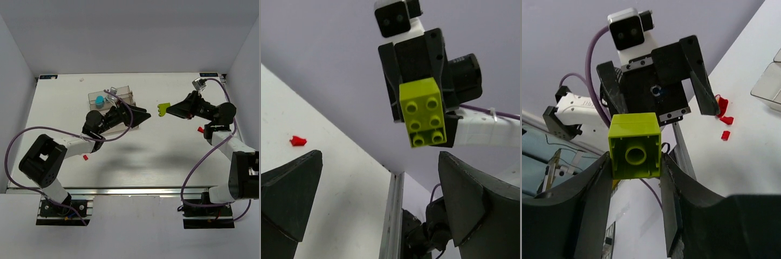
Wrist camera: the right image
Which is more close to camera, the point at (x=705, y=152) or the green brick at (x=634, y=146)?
the green brick at (x=634, y=146)

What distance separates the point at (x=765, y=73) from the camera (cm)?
Estimated at 44.5 cm.

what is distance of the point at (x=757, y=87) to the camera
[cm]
It's roughly 45.1 cm from the lens.

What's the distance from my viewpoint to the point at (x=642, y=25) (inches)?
It's about 11.1 in away.

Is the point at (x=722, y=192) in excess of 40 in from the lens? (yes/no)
No.

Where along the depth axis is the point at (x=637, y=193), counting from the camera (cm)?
The camera is 91.3 cm from the point at (x=637, y=193).

